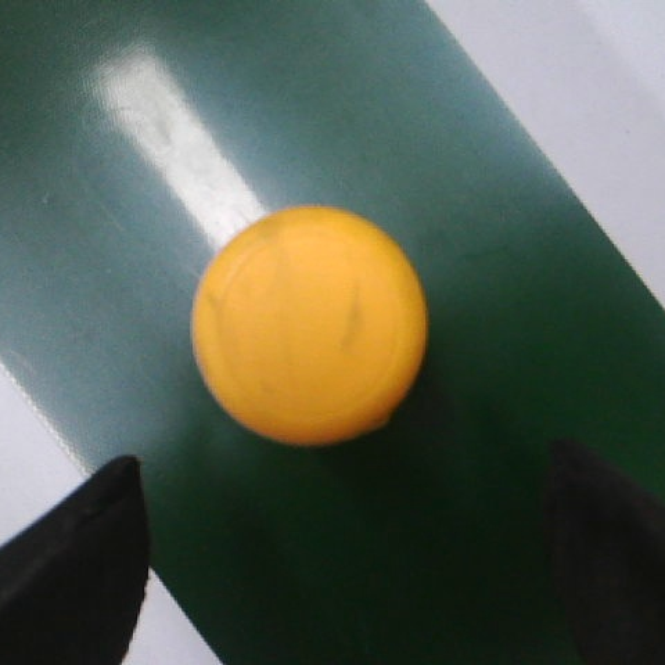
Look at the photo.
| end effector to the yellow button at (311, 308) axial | 0.3 inches |
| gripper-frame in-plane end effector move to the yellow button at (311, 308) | left 0.3 inches, up 1.3 inches |
